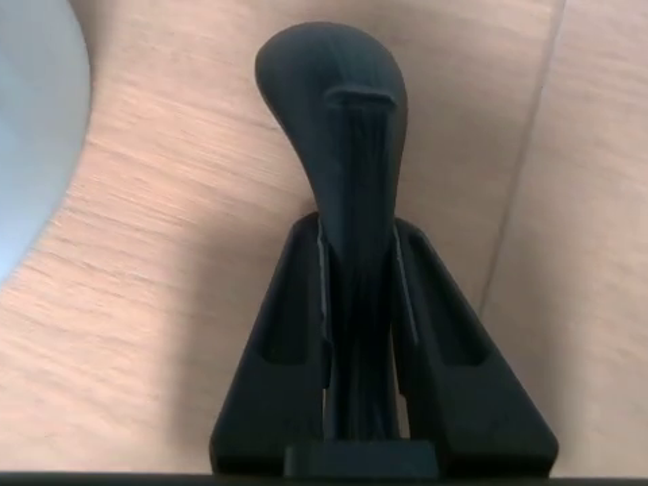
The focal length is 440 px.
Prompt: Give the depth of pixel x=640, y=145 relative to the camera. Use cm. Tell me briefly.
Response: The camera sees pixel x=640, y=145 at a depth of 17.3 cm.

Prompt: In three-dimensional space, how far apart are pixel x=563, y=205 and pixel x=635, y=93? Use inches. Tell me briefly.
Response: The Euclidean distance from pixel x=563, y=205 to pixel x=635, y=93 measures 2.5 in.

